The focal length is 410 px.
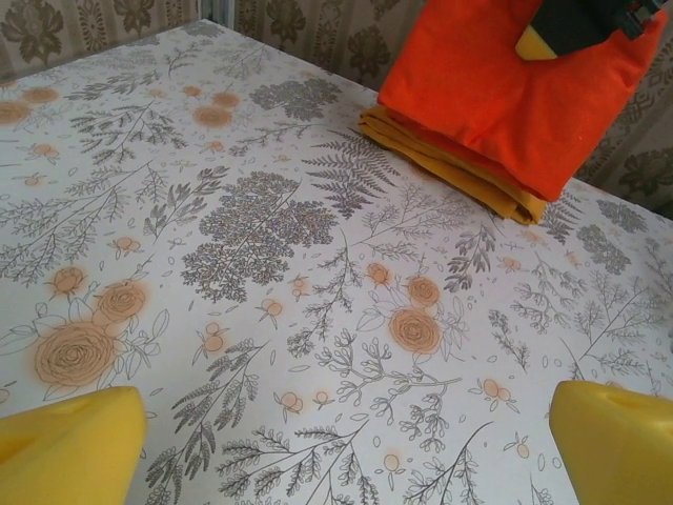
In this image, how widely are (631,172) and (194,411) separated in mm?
595

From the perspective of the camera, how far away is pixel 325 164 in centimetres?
42.0

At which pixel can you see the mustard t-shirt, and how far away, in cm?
(463, 168), 43.3 cm

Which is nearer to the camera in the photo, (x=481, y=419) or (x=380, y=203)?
(x=481, y=419)

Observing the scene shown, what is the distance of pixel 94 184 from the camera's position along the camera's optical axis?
329 millimetres

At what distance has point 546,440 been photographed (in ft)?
0.872

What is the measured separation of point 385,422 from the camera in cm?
25.0

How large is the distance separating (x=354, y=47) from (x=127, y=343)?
526mm

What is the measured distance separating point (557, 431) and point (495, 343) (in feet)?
0.761

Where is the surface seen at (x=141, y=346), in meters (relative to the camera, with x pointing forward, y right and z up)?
(0.248, -0.121, -0.057)

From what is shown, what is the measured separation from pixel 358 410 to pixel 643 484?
0.197m

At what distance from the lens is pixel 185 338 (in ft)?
0.847

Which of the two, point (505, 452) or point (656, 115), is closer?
point (505, 452)

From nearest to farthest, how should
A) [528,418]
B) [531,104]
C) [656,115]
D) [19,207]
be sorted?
[528,418], [19,207], [531,104], [656,115]

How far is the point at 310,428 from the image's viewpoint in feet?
0.780

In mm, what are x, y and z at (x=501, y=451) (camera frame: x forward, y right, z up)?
(254, 101, -124)

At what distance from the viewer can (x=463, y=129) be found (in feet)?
1.217

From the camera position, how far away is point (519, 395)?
0.935 ft

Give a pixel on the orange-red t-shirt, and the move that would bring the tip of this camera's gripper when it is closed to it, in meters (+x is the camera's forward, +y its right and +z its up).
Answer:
[494, 84], offset (0.263, 0.134, 0.182)
